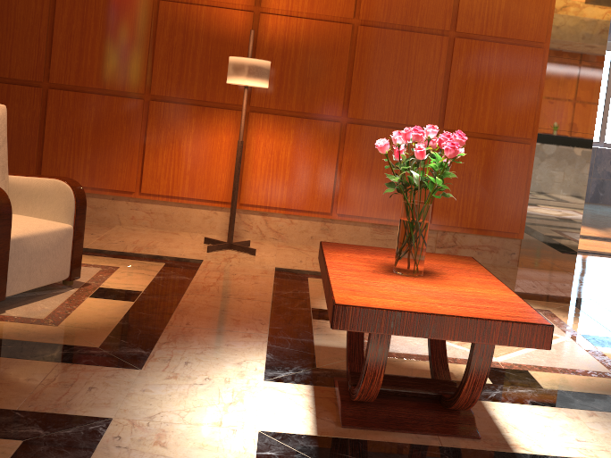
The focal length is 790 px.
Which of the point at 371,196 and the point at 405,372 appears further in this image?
the point at 371,196

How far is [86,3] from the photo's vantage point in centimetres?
625

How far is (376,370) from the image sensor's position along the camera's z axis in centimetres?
277

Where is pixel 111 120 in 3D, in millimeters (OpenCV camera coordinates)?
(-1559, -871, 6400)

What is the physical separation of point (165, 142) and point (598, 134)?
10088 mm

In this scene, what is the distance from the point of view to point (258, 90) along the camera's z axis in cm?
638

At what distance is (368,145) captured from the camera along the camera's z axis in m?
6.47

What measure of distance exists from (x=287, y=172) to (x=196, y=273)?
163cm

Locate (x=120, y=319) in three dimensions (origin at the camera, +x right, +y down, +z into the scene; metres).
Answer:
(-0.91, 0.44, 3.99)

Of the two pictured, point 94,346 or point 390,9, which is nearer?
point 94,346

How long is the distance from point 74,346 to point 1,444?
98 cm

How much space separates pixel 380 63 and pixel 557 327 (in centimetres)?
267

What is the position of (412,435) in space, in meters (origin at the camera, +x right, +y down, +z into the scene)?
(0.39, 0.75, 2.94)

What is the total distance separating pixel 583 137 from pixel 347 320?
468cm

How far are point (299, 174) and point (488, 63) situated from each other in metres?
1.80

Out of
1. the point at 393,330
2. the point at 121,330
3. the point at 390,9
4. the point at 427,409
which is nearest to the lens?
the point at 393,330

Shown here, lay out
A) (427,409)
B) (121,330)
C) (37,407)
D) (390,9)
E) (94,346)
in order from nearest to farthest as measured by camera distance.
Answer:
(37,407) < (427,409) < (94,346) < (121,330) < (390,9)

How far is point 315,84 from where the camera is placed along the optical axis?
6380mm

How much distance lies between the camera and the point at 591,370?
3966 millimetres

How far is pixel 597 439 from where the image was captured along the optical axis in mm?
3069

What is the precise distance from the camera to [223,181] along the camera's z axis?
649 centimetres

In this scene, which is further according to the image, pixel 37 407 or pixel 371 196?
pixel 371 196

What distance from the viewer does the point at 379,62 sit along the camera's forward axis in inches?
250
